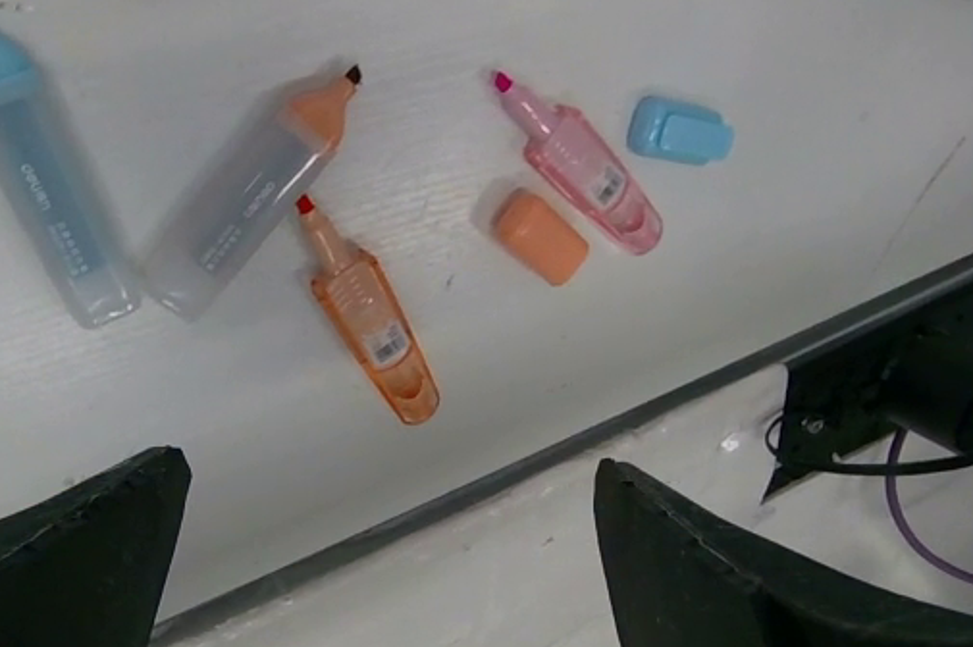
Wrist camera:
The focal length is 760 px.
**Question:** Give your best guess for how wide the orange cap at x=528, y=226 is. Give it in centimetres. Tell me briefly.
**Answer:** Side to side, the width of the orange cap at x=528, y=226 is about 2.3 centimeters.

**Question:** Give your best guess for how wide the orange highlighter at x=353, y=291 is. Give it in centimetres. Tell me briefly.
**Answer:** Side to side, the width of the orange highlighter at x=353, y=291 is about 2.7 centimeters.

